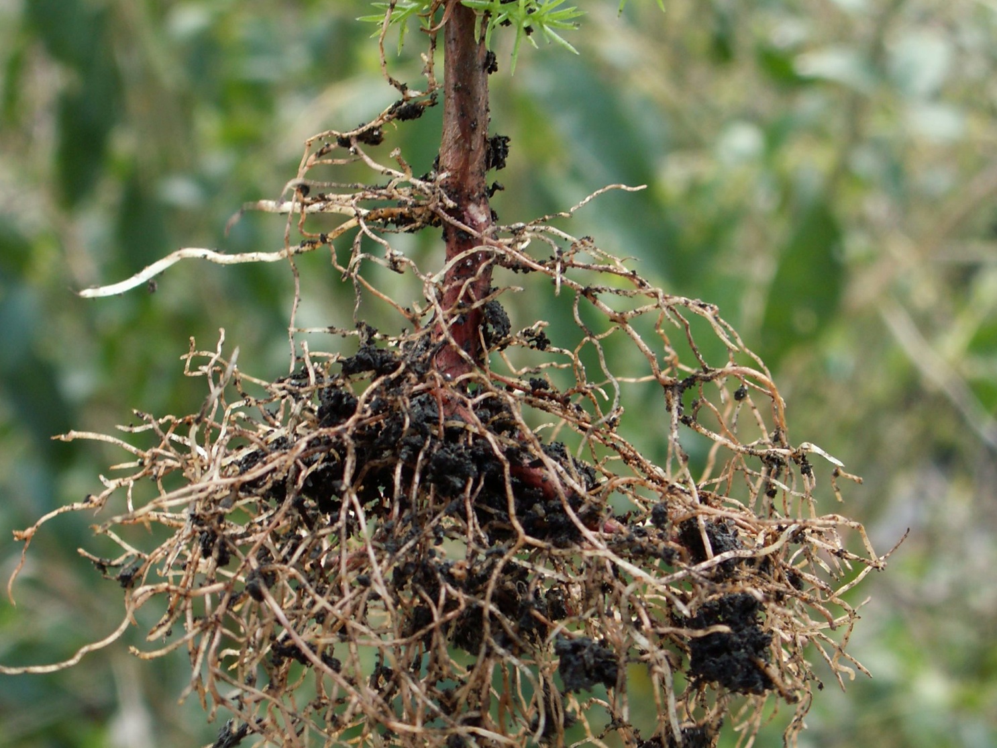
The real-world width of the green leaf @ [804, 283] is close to 0.032 metres.
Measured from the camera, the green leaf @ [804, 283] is 0.721 metres away.
